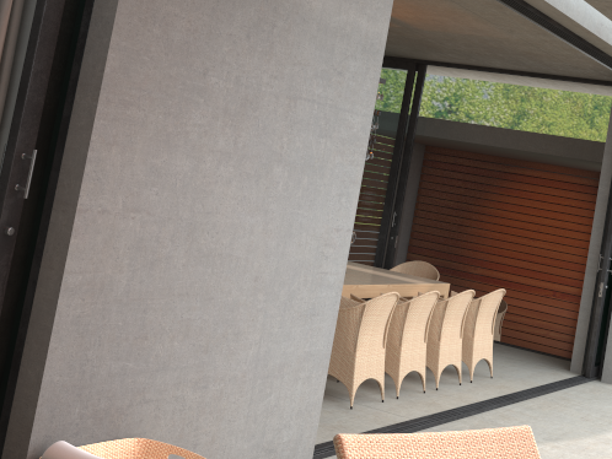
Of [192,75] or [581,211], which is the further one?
[581,211]

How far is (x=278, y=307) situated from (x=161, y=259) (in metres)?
1.02

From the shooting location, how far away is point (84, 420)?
4.62 metres

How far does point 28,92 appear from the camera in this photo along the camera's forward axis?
427 centimetres

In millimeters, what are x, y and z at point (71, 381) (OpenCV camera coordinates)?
(-914, 584, 4508)

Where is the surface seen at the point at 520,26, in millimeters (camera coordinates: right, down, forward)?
(1923, -1814, 9523)

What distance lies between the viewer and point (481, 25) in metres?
9.87

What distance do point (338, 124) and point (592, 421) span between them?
4642 millimetres

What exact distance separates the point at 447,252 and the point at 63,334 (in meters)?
13.3

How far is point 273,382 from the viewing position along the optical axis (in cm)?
578

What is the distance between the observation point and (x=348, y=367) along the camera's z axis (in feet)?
26.8

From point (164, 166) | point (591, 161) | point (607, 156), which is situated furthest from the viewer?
point (591, 161)

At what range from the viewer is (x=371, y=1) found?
5.91m

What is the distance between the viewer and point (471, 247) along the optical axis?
17.1m

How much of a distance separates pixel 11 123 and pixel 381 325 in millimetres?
4586

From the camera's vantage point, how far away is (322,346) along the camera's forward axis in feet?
20.2

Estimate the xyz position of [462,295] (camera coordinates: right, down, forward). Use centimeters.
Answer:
(135, 56, 946)

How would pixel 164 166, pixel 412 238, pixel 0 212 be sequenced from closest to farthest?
pixel 0 212, pixel 164 166, pixel 412 238

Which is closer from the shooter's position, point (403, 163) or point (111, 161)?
point (111, 161)

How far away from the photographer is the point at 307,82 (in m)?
5.52

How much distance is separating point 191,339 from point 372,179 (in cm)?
897

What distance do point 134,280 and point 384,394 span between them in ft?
14.7
